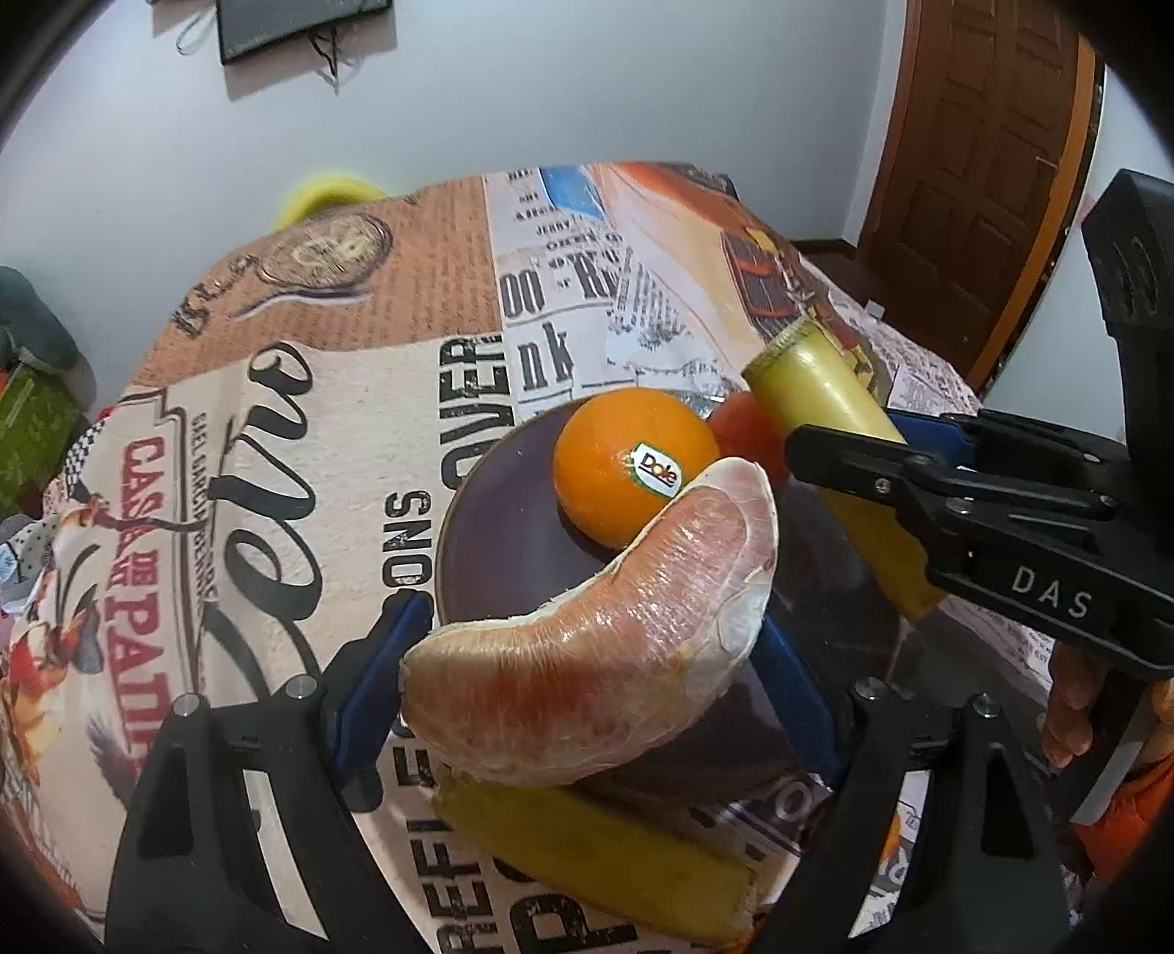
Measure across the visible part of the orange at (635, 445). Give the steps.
Real size ≈ 6.1 cm
Edges: (565, 513), (680, 402)
Size in the image = √((680 - 565)² + (513 - 402)²) = 160 px
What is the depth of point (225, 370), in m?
0.236
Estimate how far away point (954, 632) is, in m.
0.161
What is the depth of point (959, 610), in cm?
16.8
